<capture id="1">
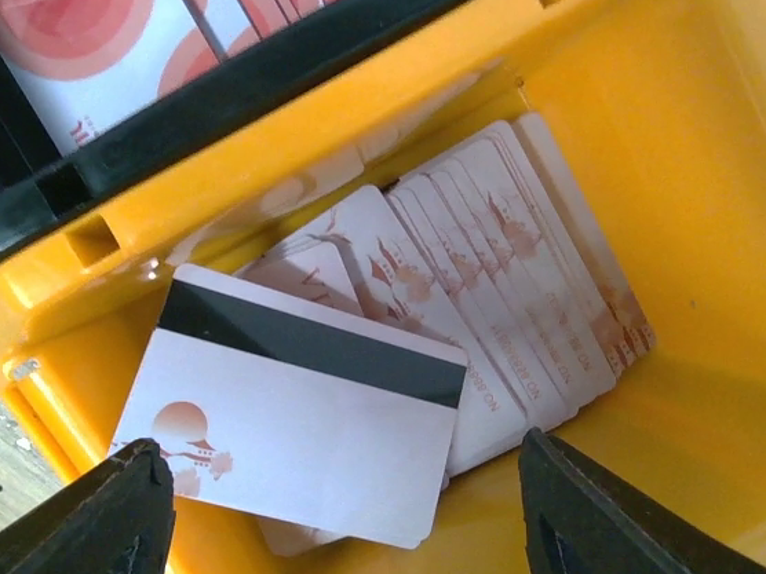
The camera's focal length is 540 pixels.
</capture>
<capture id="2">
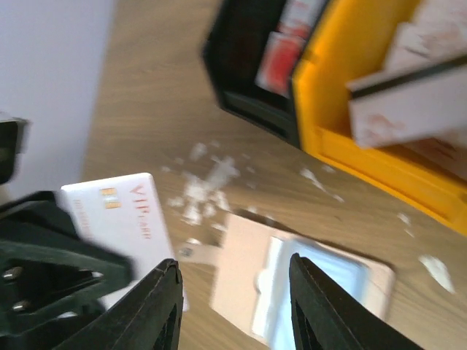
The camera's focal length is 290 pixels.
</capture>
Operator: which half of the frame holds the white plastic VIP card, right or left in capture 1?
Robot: Right
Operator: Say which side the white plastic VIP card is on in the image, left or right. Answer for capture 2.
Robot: Left
